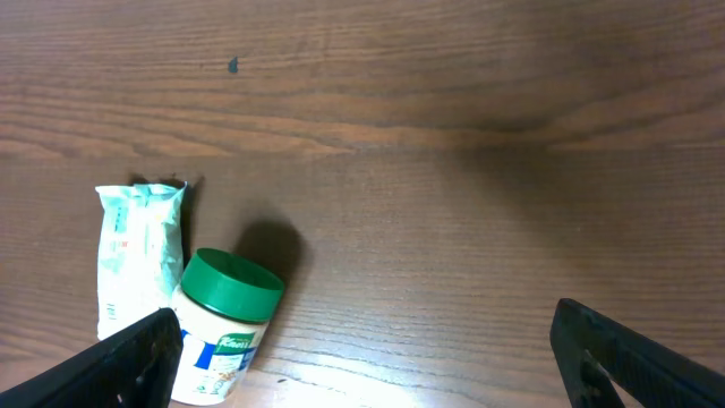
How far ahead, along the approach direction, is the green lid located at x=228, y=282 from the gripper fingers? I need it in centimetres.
11.2 centimetres.
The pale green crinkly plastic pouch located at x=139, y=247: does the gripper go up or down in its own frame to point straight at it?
Down.
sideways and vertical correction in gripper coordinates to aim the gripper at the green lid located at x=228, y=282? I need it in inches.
Left by 3.2 inches / down by 2.6 inches.
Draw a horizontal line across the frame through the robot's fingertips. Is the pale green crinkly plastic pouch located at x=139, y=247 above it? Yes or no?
Yes.
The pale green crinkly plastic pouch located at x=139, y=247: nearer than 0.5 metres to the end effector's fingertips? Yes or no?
Yes.
